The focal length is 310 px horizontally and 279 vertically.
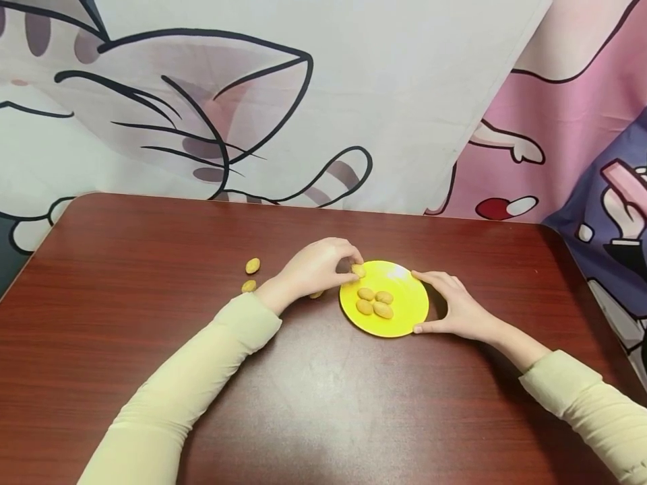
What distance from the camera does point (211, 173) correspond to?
57.9 cm

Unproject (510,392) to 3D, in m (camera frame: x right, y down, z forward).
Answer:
(0.278, 0.248, 0.467)

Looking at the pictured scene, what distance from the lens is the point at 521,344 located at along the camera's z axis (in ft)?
1.355

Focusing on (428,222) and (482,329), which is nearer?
(482,329)

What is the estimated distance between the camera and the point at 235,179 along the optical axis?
1.939 feet

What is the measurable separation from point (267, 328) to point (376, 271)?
0.235 m

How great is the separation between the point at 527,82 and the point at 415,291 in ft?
1.218

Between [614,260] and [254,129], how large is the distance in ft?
2.039

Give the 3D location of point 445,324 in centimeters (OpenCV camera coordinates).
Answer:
(18.7, 13.9, 48.1)

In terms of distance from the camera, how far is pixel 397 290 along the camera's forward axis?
53.1cm

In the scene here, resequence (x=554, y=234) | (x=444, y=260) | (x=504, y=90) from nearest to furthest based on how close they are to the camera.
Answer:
(x=504, y=90) < (x=444, y=260) < (x=554, y=234)

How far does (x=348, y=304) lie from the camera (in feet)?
1.701

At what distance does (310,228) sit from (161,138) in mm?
312

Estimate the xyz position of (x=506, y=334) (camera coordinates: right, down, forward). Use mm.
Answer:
(250, 139, 429)

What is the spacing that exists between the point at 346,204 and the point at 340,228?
56mm

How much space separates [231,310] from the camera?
0.387 m

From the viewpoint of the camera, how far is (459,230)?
672 millimetres

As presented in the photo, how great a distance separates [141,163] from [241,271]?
279mm

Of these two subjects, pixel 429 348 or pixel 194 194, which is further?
pixel 194 194

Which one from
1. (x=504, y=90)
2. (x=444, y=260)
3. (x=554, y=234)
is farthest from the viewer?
(x=554, y=234)

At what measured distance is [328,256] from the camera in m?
0.449

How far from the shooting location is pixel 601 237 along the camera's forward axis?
0.520 m

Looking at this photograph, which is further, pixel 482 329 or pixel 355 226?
pixel 355 226
